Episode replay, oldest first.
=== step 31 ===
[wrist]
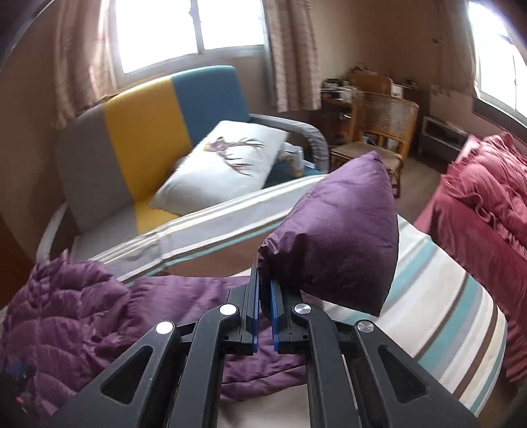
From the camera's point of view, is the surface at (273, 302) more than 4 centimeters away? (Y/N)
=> Y.
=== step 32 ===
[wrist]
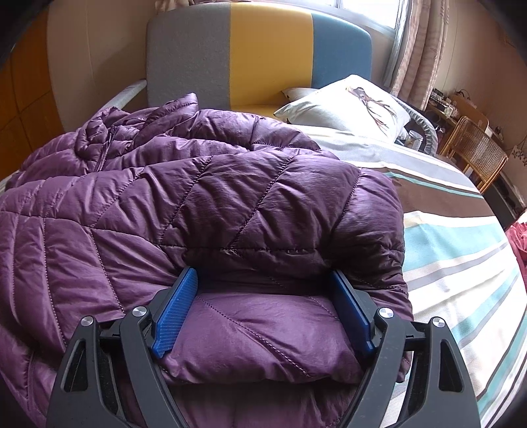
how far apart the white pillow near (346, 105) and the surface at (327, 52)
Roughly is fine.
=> 49 centimeters.
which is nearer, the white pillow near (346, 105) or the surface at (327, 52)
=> The white pillow near (346, 105).
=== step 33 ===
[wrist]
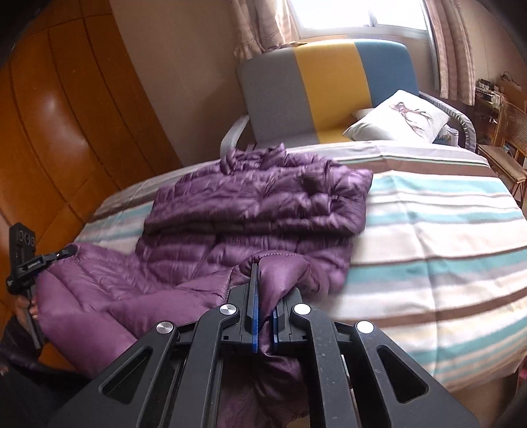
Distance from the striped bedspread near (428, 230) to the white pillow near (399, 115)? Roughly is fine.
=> 63 centimeters.
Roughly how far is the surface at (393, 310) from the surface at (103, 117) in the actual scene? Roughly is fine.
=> 167 centimeters.
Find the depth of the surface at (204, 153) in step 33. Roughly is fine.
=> 165 centimeters.
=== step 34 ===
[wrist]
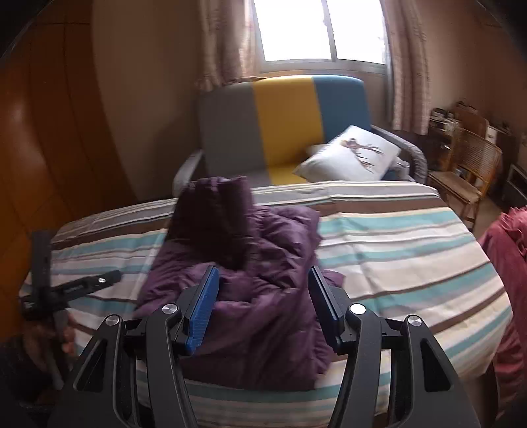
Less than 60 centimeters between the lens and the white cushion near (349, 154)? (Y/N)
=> N.
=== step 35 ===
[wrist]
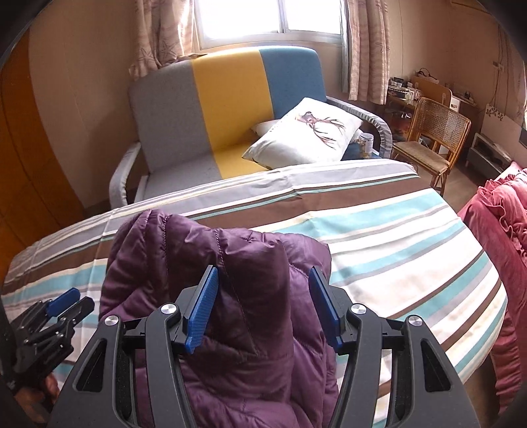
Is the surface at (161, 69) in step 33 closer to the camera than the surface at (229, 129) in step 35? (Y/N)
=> N.
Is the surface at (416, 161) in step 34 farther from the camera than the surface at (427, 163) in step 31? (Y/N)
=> N.
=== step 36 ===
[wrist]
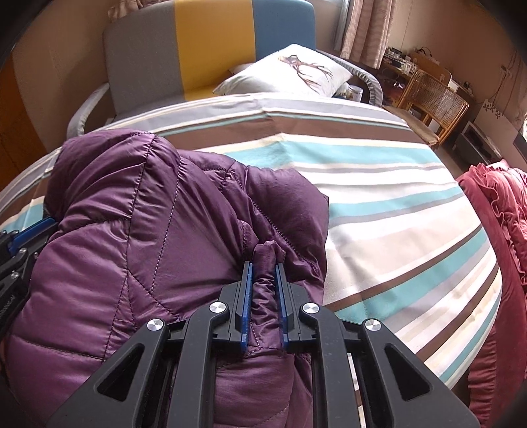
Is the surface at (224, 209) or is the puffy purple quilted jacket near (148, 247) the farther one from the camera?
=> The surface at (224, 209).
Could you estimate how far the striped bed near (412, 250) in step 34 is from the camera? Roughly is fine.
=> 32 centimeters.
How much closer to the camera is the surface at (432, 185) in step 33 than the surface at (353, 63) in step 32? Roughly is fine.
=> 43 centimeters.
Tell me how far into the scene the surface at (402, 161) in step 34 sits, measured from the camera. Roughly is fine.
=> 77 centimeters.
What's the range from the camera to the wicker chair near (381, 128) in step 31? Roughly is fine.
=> 96 centimeters.
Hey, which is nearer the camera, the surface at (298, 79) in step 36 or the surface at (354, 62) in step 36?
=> The surface at (298, 79) in step 36.
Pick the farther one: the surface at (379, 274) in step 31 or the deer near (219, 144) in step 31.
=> The deer near (219, 144) in step 31.
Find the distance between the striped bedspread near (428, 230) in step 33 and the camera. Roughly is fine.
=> 23 centimeters.
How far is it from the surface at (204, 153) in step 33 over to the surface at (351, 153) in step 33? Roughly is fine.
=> 148 centimeters.
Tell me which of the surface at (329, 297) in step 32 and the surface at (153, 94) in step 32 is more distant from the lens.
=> The surface at (153, 94) in step 32.
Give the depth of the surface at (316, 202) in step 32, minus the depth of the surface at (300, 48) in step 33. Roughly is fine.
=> -69 centimeters.
